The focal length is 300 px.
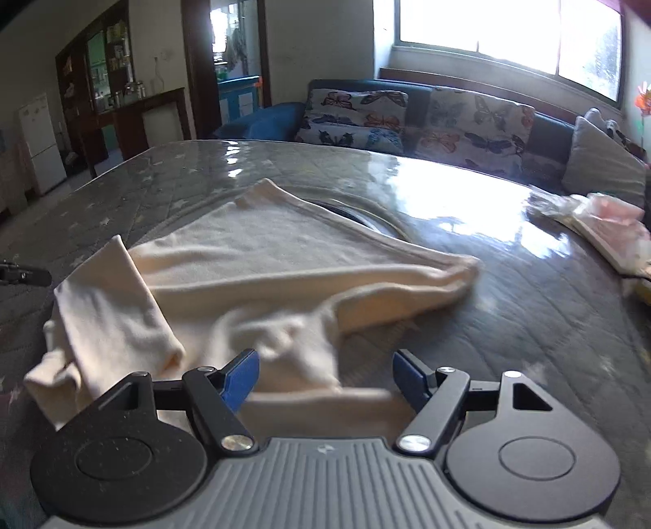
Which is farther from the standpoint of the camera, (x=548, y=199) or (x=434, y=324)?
(x=548, y=199)

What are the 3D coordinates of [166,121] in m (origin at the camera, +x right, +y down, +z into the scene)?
(-1.529, -1.538, 2.306)

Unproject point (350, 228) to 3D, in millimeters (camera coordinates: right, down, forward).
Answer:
(25, -54, 302)

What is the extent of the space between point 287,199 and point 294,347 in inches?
8.49

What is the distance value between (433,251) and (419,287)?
0.224ft

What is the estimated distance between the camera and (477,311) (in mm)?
212

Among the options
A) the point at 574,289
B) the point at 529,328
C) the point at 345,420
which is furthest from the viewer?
the point at 574,289

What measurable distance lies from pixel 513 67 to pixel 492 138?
3.362 feet

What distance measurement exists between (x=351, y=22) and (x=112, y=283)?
2.01 meters

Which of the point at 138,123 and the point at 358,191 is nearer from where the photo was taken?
the point at 358,191

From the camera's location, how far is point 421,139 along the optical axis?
1468 millimetres

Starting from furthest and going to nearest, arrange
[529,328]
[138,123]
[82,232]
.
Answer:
[138,123], [82,232], [529,328]

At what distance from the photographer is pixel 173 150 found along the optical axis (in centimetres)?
60.0

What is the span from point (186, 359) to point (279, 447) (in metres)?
0.13

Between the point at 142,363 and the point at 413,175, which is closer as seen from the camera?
the point at 142,363

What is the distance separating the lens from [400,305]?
206 mm

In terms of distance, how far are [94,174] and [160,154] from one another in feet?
7.88

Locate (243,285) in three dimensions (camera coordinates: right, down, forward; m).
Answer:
(-0.062, 0.002, 0.224)

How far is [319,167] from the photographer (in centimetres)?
43.6

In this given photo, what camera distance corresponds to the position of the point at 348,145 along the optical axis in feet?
4.79

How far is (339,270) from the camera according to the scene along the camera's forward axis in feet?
0.74

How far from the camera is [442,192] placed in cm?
36.9

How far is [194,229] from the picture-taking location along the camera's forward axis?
1.025ft
